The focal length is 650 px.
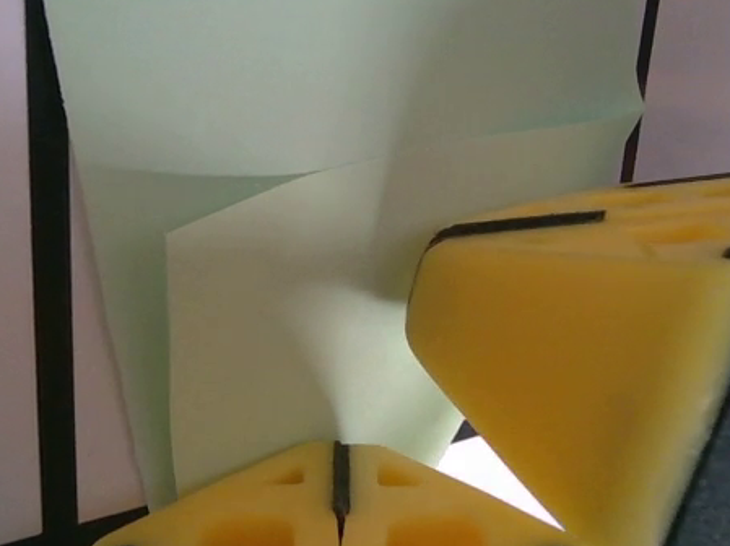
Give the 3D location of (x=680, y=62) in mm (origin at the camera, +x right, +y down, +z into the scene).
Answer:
(60, -40, 123)

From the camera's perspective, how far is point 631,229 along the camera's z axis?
0.07 m

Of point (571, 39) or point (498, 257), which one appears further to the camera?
point (571, 39)

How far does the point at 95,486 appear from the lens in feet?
0.25

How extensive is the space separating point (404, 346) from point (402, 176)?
26 mm

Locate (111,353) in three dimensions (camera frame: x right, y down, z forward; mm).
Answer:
(-29, 9, 73)

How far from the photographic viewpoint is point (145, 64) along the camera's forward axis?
0.07m

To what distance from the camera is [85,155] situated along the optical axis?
6.6 centimetres

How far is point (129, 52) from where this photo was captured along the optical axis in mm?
66

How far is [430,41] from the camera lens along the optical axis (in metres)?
0.09

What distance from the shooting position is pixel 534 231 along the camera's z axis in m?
0.08

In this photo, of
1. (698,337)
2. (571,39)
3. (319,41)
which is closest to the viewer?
(698,337)

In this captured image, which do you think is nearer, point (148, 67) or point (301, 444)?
point (148, 67)

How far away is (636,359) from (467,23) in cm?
5.4

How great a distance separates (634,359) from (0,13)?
6.9cm

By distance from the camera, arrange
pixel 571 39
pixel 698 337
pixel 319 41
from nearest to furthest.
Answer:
pixel 698 337 → pixel 319 41 → pixel 571 39

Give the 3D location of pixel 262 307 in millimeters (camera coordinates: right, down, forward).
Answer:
(-13, 4, 84)

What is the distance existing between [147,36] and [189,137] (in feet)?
0.04

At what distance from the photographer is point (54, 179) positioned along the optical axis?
0.214ft

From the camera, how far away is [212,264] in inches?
3.06

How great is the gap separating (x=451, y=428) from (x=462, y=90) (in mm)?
55
